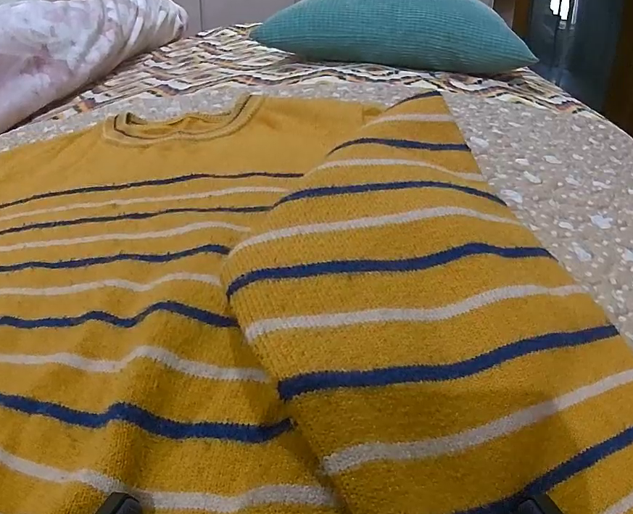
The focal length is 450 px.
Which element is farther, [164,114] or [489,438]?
[164,114]

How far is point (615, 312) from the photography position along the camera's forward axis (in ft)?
0.53

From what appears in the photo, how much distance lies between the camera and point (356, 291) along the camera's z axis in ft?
0.42

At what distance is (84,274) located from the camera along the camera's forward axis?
179mm

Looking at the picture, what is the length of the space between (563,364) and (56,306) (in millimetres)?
190

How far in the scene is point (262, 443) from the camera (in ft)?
0.34

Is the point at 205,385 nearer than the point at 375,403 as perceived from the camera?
No

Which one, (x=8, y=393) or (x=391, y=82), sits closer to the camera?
(x=8, y=393)

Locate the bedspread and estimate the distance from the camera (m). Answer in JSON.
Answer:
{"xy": [628, 232], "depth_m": 0.223}

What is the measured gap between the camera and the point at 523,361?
118 millimetres

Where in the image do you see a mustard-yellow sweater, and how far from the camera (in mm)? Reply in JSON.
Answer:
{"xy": [164, 333], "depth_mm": 134}

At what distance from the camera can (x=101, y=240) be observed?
20.4 centimetres

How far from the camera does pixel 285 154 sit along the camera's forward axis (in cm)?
28.0

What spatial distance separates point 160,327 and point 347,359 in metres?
0.06

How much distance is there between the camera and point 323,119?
0.32 m

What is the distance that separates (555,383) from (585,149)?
0.32m

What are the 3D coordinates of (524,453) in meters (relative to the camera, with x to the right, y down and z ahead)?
(0.054, 0.048, 0.096)

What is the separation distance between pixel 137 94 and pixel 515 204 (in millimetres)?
514

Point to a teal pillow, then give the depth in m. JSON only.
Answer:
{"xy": [396, 29], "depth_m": 0.592}

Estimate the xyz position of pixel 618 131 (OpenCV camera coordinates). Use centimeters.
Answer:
(35.6, -17.7, 43.7)
